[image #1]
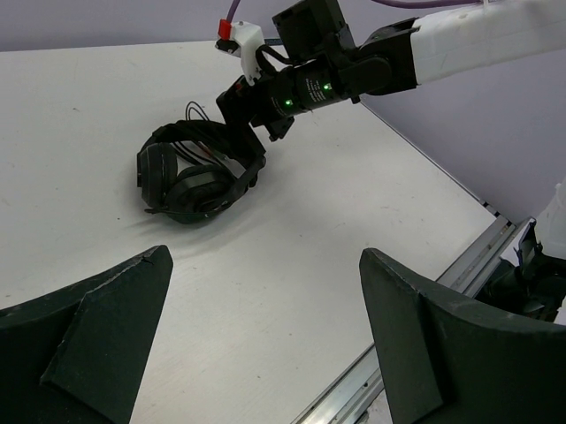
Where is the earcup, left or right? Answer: left
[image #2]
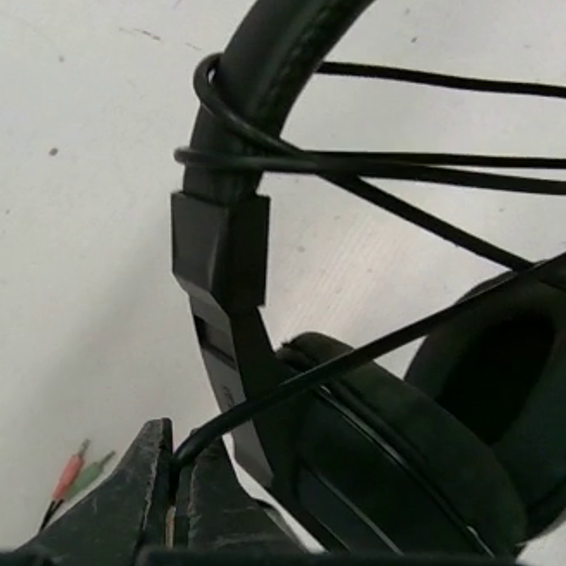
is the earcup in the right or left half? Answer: right
